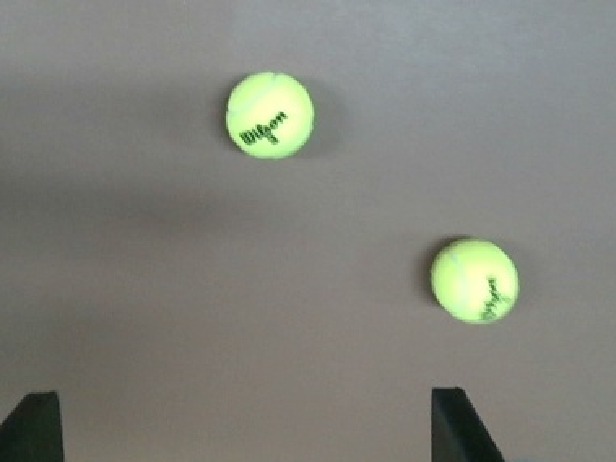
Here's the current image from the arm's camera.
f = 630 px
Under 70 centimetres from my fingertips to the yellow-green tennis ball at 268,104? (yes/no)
Yes.

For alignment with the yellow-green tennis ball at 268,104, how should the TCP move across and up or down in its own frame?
0.1 centimetres left and 7.3 centimetres up.

